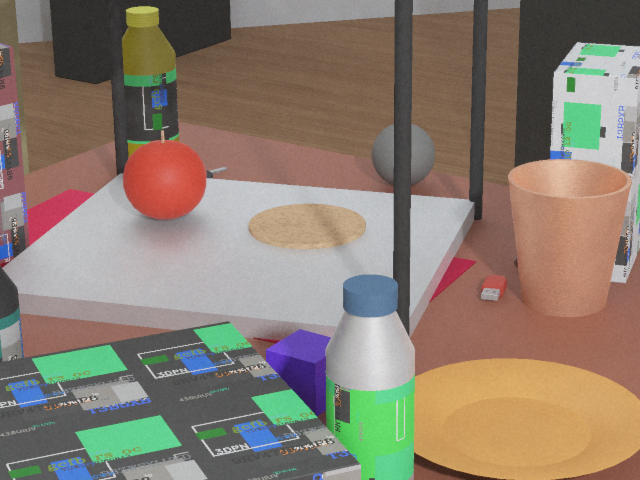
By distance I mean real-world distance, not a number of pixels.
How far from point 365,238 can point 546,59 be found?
1.579 meters

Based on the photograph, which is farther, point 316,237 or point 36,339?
point 316,237

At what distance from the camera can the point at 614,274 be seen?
118.4 cm

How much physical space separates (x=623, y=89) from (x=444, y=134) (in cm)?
244.6

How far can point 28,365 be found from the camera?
94.5 centimetres

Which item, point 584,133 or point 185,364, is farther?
point 584,133

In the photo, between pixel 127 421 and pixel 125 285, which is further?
pixel 125 285

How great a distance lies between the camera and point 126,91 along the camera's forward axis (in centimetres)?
146.3

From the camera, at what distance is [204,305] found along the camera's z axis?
111.4 centimetres

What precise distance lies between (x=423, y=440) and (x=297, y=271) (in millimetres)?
271

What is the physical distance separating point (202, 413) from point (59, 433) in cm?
8.0

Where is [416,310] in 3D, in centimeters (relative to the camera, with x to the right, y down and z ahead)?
(6.8, 5.0, 111.1)

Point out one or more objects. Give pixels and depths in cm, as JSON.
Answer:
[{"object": "plate", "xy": [523, 419], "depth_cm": 97.2}, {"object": "ball", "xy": [418, 154], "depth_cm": 136.8}]

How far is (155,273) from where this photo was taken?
117.2cm

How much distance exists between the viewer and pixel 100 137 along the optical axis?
3582 mm

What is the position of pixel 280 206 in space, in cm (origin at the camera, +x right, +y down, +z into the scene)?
(-3.3, -2.8, 129.5)

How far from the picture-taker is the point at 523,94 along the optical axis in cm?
278.7

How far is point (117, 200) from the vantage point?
1.326 m
